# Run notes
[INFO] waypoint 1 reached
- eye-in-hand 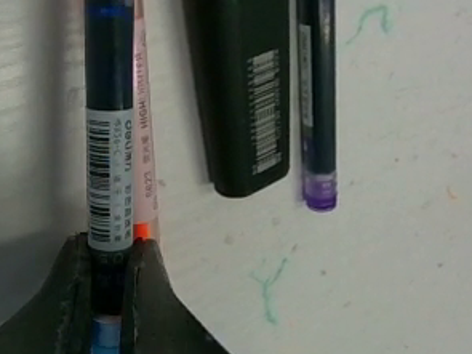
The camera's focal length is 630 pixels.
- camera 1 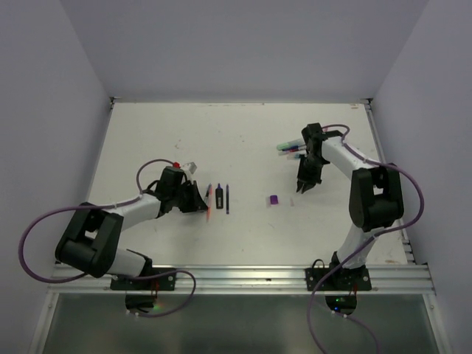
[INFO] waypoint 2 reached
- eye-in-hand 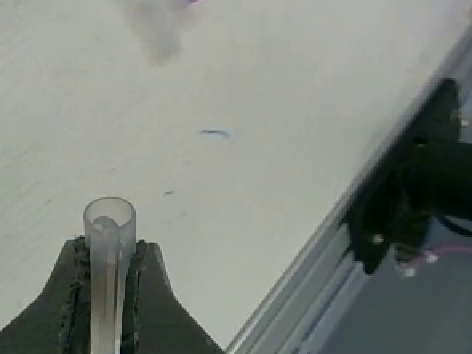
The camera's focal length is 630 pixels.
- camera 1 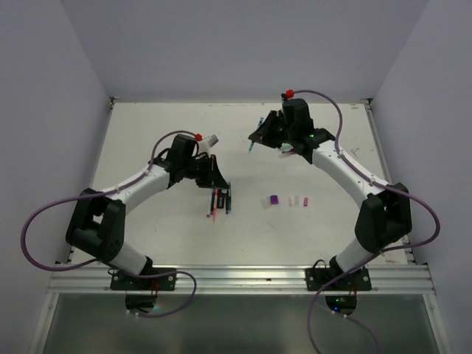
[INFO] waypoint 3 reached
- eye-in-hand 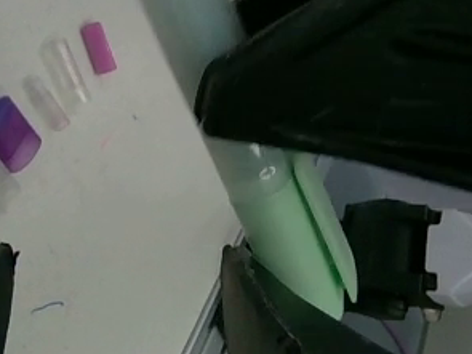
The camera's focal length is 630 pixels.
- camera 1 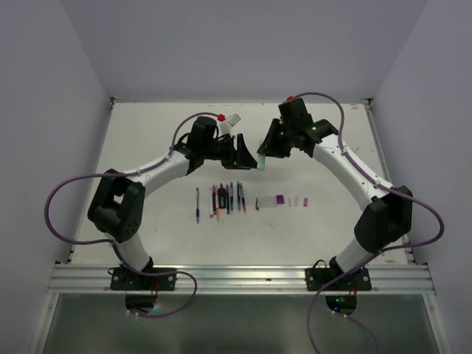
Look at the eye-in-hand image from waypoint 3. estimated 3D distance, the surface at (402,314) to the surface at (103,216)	24.8 centimetres
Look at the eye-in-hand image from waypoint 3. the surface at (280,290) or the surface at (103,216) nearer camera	the surface at (280,290)
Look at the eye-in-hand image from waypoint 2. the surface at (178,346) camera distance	8.6 centimetres
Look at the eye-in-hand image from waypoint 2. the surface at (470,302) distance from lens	81.2 centimetres
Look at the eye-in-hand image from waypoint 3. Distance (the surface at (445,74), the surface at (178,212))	36.9 centimetres
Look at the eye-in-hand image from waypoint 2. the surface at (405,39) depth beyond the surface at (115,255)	40.1 centimetres
